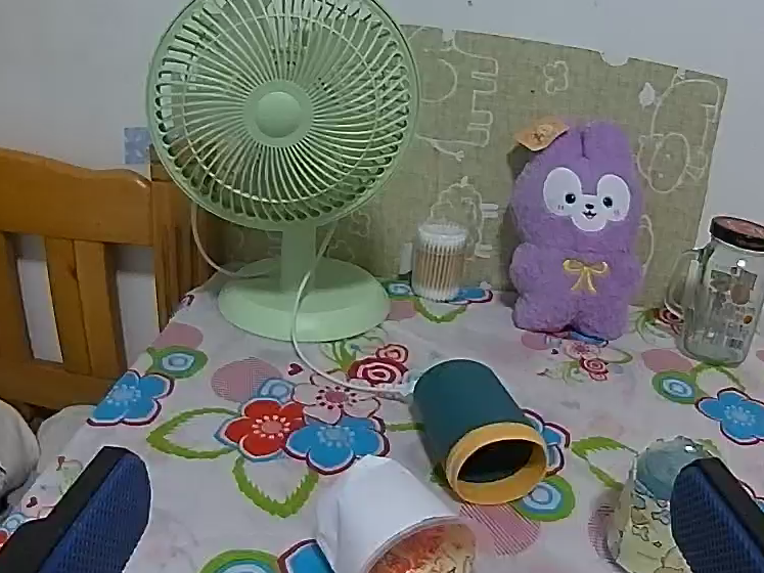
Which side of centre, left or right, is the only one the purple plush rabbit is absent from?
A. left B. right
-> A.
Would rotating the camera to the left push the purple plush rabbit further from the centre of view?
A. yes B. no
-> A.
